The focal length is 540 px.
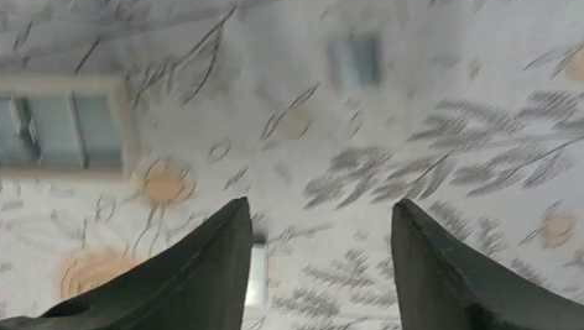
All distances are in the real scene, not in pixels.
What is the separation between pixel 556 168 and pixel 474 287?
0.106 metres

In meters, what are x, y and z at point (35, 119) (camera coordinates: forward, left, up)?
(0.156, 0.073, 0.013)

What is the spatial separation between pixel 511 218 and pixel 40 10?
0.527 feet

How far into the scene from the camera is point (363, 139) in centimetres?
16.7

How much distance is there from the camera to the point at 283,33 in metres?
0.151

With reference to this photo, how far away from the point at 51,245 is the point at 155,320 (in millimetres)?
138

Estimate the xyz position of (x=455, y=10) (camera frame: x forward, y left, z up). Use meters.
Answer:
(0.146, -0.046, 0.043)

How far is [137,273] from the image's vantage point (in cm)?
9.5

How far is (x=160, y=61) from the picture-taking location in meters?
0.156

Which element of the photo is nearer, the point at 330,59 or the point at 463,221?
the point at 330,59

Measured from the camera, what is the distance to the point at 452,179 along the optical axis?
0.174 metres

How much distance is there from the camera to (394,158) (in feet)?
0.558

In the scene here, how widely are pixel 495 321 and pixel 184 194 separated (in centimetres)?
12.9

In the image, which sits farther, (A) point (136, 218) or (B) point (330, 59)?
(A) point (136, 218)

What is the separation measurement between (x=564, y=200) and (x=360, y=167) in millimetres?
71

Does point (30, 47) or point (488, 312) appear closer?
point (488, 312)

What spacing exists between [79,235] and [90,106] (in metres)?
0.056

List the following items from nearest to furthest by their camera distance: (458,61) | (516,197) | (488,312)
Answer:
(488,312) → (458,61) → (516,197)

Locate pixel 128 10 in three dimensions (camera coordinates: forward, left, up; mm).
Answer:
(149, 45, 43)

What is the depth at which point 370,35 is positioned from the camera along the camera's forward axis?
15.0 cm

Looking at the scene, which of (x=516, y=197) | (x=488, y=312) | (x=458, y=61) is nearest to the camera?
(x=488, y=312)

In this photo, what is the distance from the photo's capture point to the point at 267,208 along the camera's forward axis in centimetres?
18.1

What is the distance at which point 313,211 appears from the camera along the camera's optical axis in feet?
0.596
